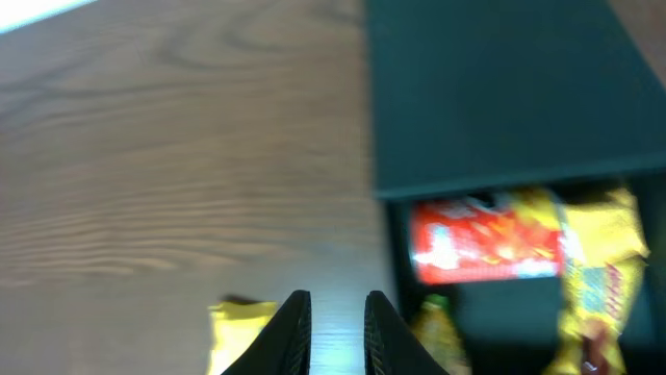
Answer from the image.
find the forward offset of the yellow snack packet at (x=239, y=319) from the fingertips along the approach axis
About 17 centimeters.

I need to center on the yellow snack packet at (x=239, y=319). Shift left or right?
Confirmed: left.

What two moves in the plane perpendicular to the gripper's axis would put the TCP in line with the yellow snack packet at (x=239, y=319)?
It's 10 centimeters to the left and 19 centimeters down in the gripper's frame.

